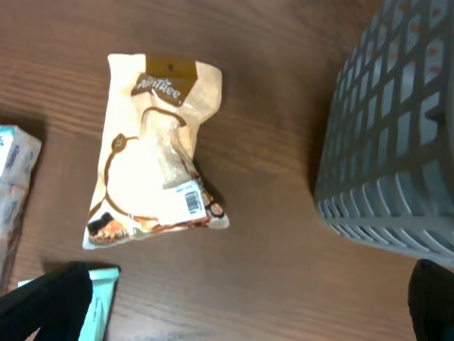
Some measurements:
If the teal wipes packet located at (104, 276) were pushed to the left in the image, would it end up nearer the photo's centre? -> No
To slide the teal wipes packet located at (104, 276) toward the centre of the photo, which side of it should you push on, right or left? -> Left
